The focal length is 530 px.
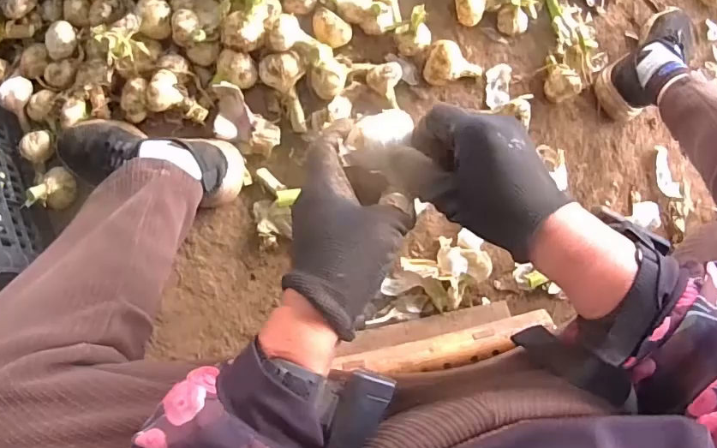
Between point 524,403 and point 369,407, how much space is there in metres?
0.101

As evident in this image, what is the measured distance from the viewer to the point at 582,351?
1.119ft

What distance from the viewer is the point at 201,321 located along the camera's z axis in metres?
0.628

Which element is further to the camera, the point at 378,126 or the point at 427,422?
the point at 378,126

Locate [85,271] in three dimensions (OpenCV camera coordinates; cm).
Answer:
(-23.4, 4.3, 41.1)

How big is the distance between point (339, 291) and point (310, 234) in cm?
5.0

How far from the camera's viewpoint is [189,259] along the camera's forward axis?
0.636m

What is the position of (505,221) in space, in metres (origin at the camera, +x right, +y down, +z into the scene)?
(0.095, -0.001, 0.331)

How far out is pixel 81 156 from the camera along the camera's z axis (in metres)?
0.615

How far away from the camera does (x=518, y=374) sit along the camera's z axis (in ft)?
1.185

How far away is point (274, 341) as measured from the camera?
31.4cm

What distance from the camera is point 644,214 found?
0.667 metres

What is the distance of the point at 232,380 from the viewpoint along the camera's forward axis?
0.306 metres

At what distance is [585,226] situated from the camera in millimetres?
328

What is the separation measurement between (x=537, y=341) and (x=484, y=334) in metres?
0.124

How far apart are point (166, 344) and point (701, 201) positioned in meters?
0.789

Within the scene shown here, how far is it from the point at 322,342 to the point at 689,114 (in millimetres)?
505

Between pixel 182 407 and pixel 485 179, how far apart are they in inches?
9.27

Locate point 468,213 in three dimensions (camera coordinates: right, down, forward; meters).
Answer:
(0.071, -0.007, 0.336)

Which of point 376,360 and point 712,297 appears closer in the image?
point 712,297
